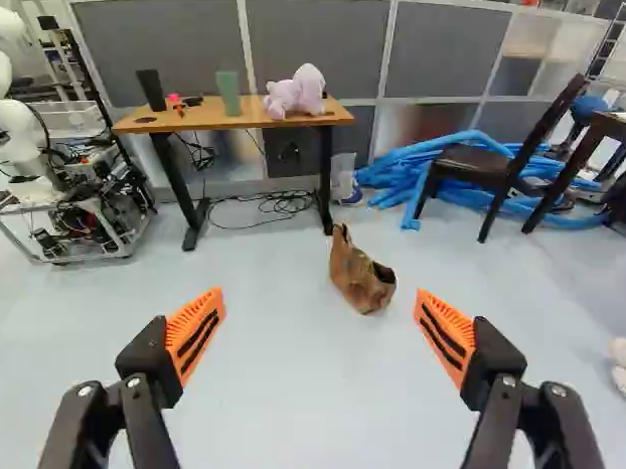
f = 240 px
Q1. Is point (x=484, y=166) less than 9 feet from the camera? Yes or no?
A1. Yes.

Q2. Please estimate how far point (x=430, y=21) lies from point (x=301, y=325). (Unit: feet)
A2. 6.5 feet.

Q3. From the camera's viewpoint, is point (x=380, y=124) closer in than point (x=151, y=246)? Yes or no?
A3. No.

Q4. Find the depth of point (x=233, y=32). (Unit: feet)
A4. 4.8 feet.

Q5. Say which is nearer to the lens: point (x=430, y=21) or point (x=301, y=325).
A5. Point (x=301, y=325).

